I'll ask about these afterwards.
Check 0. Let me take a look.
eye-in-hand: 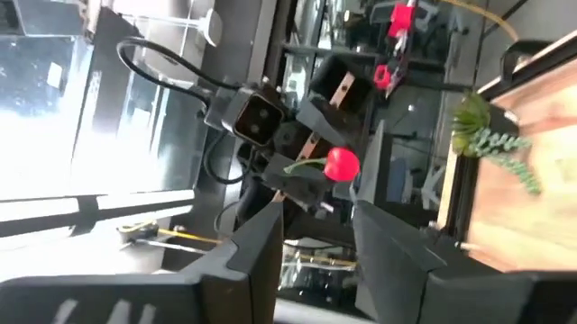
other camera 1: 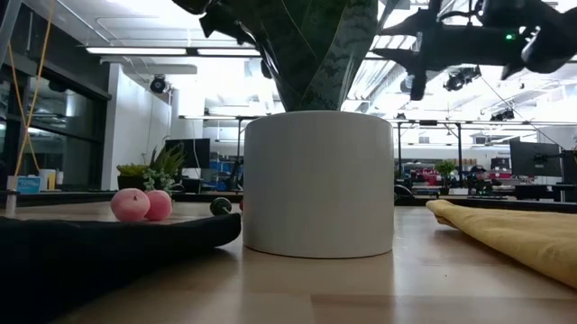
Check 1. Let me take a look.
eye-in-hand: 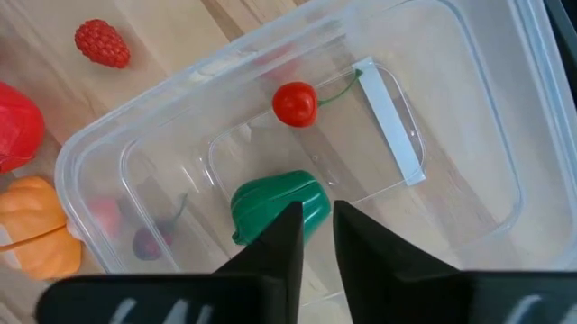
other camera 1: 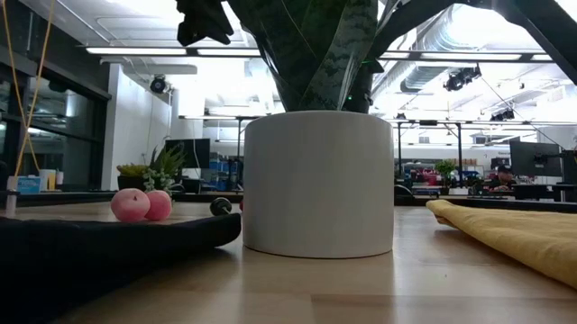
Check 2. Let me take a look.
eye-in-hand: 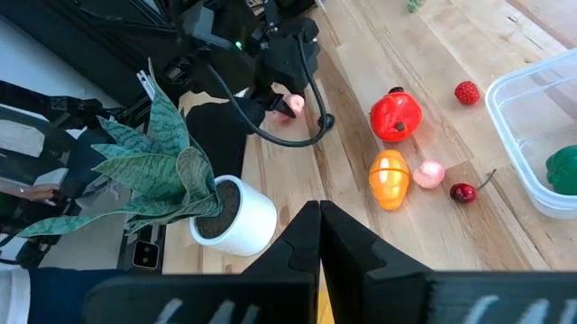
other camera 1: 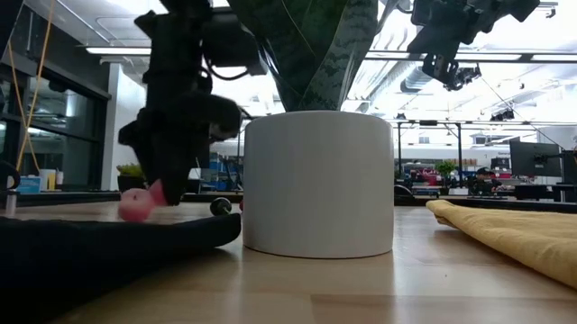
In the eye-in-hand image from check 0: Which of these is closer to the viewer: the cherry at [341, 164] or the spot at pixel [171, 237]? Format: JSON {"result": "cherry at [341, 164]"}
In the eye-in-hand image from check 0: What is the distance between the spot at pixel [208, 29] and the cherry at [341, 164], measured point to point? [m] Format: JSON {"result_m": 2.24}
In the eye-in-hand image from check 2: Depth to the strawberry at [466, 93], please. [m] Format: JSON {"result_m": 0.34}
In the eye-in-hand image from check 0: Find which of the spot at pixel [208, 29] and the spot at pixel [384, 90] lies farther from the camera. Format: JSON {"result": "spot at pixel [384, 90]"}
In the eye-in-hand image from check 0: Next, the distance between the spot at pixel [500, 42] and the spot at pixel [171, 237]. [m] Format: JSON {"result_m": 3.90}
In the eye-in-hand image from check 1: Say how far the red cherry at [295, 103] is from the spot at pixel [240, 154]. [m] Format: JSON {"result_m": 0.06}
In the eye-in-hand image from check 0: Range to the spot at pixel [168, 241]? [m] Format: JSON {"result_m": 3.47}
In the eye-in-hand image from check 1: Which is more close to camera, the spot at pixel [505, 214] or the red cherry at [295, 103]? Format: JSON {"result": "red cherry at [295, 103]"}
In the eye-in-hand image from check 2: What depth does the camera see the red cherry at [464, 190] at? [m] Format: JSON {"result_m": 0.29}
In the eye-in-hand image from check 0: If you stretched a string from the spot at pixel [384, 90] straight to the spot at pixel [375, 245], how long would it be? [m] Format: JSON {"result_m": 3.06}
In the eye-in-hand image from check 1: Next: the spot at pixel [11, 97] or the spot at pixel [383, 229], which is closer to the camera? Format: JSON {"result": "spot at pixel [383, 229]"}
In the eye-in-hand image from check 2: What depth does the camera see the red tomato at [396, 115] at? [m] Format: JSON {"result_m": 0.34}
